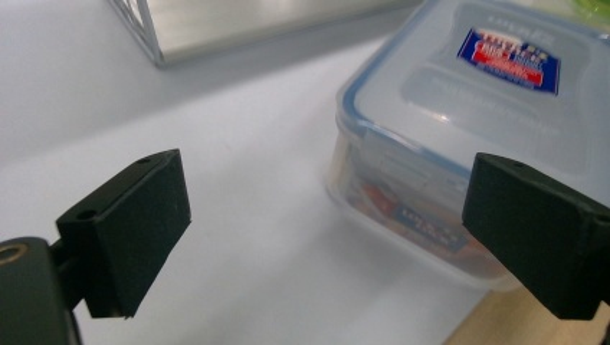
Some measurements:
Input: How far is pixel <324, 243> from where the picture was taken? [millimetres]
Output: 168 millimetres.
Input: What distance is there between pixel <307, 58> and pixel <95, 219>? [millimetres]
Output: 241 millimetres.
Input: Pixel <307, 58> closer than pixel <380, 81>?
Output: No.
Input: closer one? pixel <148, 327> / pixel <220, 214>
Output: Pixel <148, 327>.
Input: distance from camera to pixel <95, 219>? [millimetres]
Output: 60 millimetres.
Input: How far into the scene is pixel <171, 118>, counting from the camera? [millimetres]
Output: 209 millimetres.
